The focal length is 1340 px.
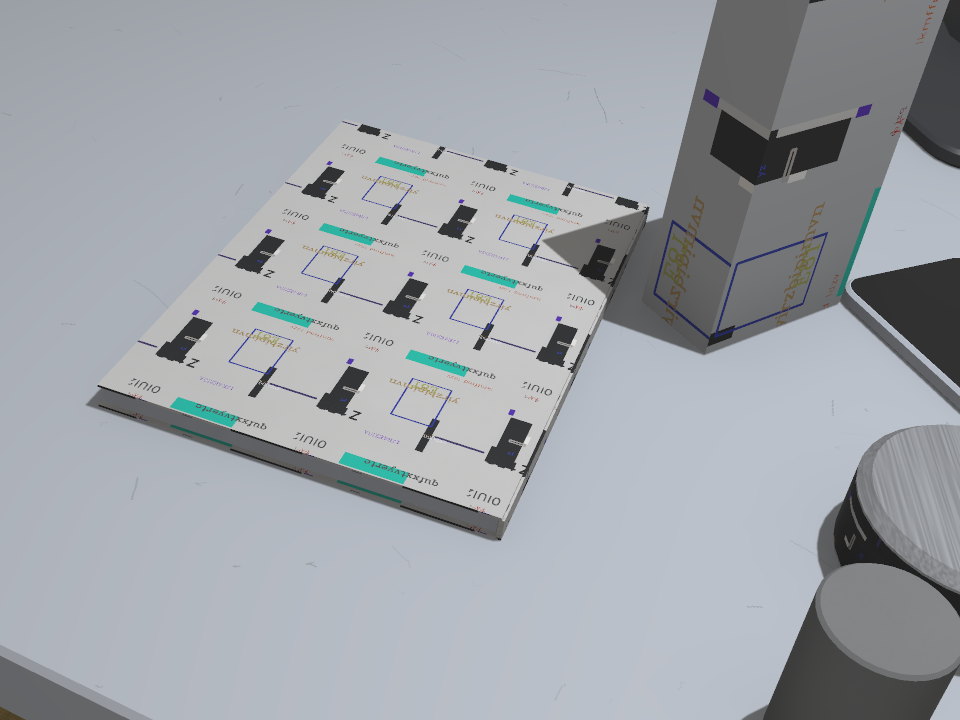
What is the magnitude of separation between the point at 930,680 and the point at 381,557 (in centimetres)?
17.4

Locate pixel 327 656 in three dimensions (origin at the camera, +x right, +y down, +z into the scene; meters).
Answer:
(-0.046, 0.089, 0.403)

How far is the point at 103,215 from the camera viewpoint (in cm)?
56.9

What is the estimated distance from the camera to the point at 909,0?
19.11 inches

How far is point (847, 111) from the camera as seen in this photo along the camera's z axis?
1.652 feet

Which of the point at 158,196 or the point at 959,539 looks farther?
the point at 158,196

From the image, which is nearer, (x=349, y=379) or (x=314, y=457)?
(x=314, y=457)

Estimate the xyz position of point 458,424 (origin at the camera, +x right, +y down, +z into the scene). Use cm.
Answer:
(-0.8, 2.3, 47.8)

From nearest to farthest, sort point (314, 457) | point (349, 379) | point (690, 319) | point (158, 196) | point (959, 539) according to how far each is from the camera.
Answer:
point (959, 539) < point (314, 457) < point (349, 379) < point (690, 319) < point (158, 196)

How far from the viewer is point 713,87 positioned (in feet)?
1.638

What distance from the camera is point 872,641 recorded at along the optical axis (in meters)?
0.356

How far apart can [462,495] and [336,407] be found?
60mm

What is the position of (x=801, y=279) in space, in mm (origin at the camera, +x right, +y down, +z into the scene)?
(133, -33, 556)

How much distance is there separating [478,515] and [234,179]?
23.2 cm

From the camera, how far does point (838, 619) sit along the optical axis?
1.183 feet

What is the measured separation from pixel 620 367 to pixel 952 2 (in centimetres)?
46.9

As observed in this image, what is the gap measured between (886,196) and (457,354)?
0.906ft

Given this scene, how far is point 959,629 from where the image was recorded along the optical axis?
36.3 cm

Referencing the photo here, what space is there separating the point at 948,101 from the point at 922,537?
1.283 ft

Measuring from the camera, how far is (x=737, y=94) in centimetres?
49.0

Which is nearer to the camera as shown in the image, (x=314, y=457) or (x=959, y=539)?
(x=959, y=539)

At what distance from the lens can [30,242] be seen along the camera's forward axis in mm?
547

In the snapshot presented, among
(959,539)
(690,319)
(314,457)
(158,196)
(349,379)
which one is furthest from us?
(158,196)
